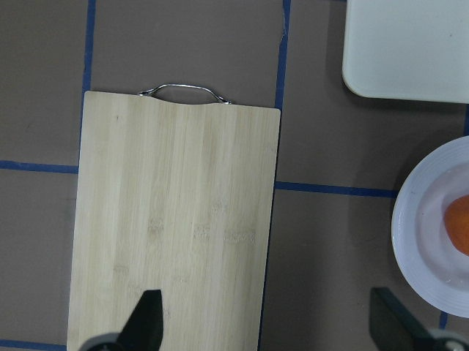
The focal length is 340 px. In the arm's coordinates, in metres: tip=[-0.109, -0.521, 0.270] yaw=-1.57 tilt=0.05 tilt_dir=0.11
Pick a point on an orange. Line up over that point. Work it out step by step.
Orange: pixel (456, 213)
Spot straight below the gripper: (247, 211)
Gap right in the image ≈ 0.247 m
Gap up in the image ≈ -0.002 m
Image right, in the arm's axes = (cos(yaw), sin(yaw)) = (cos(-1.57), sin(-1.57)) = (0.001, -1.000)
Image up, in the arm's axes = (-sin(yaw), cos(yaw)) = (1.000, 0.001)
Move = gap right × image right + gap up × image up = 0.247 × (0.001, -1.000) + (-0.002) × (1.000, 0.001) = (-0.002, -0.247) m
New position = tip + move = (-0.109, -0.521) + (-0.002, -0.247) = (-0.111, -0.768) m
Length of the move = √((-0.002)² + (-0.247)²) = 0.247 m
Lined up before the move (within 0.02 m)? 0.247 ≥ 0.02, so no
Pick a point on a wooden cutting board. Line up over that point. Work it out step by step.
Wooden cutting board: pixel (176, 175)
Spot straight below the gripper: (247, 211)
Gap right in the image ≈ -0.087 m
Gap up in the image ≈ 0.046 m
Image right, in the arm's axes = (cos(yaw), sin(yaw)) = (cos(-1.57), sin(-1.57)) = (0.001, -1.000)
Image up, in the arm's axes = (-sin(yaw), cos(yaw)) = (1.000, 0.001)
Move = gap right × image right + gap up × image up = -0.087 × (0.001, -1.000) + 0.046 × (1.000, 0.001) = (0.046, 0.087) m
New position = tip + move = (-0.109, -0.521) + (0.046, 0.087) = (-0.063, -0.434) m
Length of the move = √(0.046² + 0.087²) = 0.098 m
Lined up before the move (within 0.02 m)? 0.098 ≥ 0.02, so no
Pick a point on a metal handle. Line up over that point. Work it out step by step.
Metal handle: pixel (149, 93)
Spot straight below the gripper: (247, 211)
Gap right in the image ≈ -0.120 m
Gap up in the image ≈ 0.148 m
Image right, in the arm's axes = (cos(yaw), sin(yaw)) = (cos(-1.57), sin(-1.57)) = (0.001, -1.000)
Image up, in the arm's axes = (-sin(yaw), cos(yaw)) = (1.000, 0.001)
Move = gap right × image right + gap up × image up = -0.120 × (0.001, -1.000) + 0.148 × (1.000, 0.001) = (0.148, 0.120) m
New position = tip + move = (-0.109, -0.521) + (0.148, 0.120) = (0.039, -0.401) m
Length of the move = √(0.148² + 0.120²) = 0.191 m
Lined up before the move (within 0.02 m)? 0.191 ≥ 0.02, so no
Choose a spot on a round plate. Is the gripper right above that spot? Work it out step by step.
Round plate: pixel (434, 267)
Spot straight below the gripper: (247, 211)
Gap right in the image ≈ 0.227 m
Gap up in the image ≈ -0.069 m
Image right, in the arm's axes = (cos(yaw), sin(yaw)) = (cos(-1.57), sin(-1.57)) = (0.001, -1.000)
Image up, in the arm's axes = (-sin(yaw), cos(yaw)) = (1.000, 0.001)
Move = gap right × image right + gap up × image up = 0.227 × (0.001, -1.000) + (-0.069) × (1.000, 0.001) = (-0.069, -0.227) m
New position = tip + move = (-0.109, -0.521) + (-0.069, -0.227) = (-0.178, -0.748) m
Length of the move = √((-0.069)² + (-0.227)²) = 0.237 m
Lined up (within 0.02 m)? 0.237 ≥ 0.02, so no
